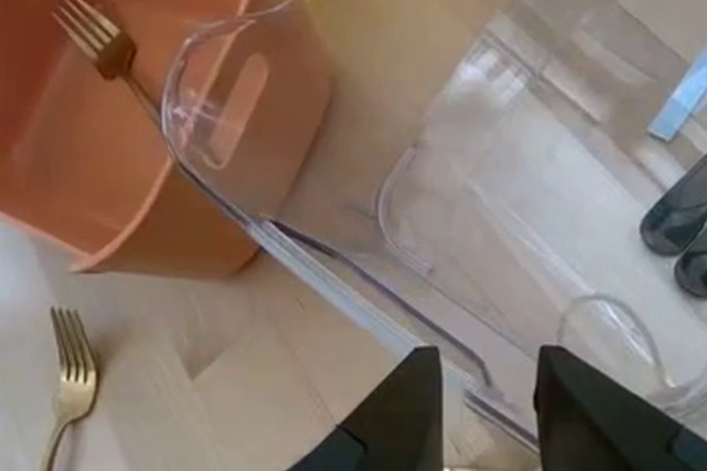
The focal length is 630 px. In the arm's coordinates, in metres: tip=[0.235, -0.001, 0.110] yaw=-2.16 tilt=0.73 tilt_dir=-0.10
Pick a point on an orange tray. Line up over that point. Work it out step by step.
Orange tray: pixel (8, 128)
Going straight down, the gripper lands at: (593, 419)
Gap right in the picture ≈ -0.296 m
Gap up in the picture ≈ 0.158 m
Picture right, in the arm's axes = (cos(yaw), sin(yaw)) = (cos(-2.16), sin(-2.16)) = (-0.556, -0.831)
Picture up, in the arm's axes = (-sin(yaw), cos(yaw)) = (0.831, -0.556)
Move = gap right * picture right + gap up * picture up = -0.296 * (-0.556, -0.831) + 0.158 * (0.831, -0.556) = (0.296, 0.158) m
Goal = tip + move = (0.235, -0.001) + (0.296, 0.158) = (0.531, 0.157) m
Length of the move = sqrt(0.296^2 + 0.158^2) = 0.336 m
Already lined up (within 0.02 m)? 0.336 >= 0.02, so no
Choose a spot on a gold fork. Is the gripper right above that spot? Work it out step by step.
Gold fork: pixel (77, 364)
Going straight down, the gripper lands at: (593, 419)
Gap right in the picture ≈ -0.232 m
Gap up in the picture ≈ 0.029 m
Picture right, in the arm's axes = (cos(yaw), sin(yaw)) = (cos(-2.16), sin(-2.16)) = (-0.556, -0.831)
Picture up, in the arm's axes = (-sin(yaw), cos(yaw)) = (0.831, -0.556)
Move = gap right * picture right + gap up * picture up = -0.232 * (-0.556, -0.831) + 0.029 * (0.831, -0.556) = (0.153, 0.177) m
Goal = tip + move = (0.235, -0.001) + (0.153, 0.177) = (0.388, 0.176) m
Length of the move = sqrt(0.153^2 + 0.177^2) = 0.234 m
Lined up (within 0.02 m)? 0.234 >= 0.02, so no
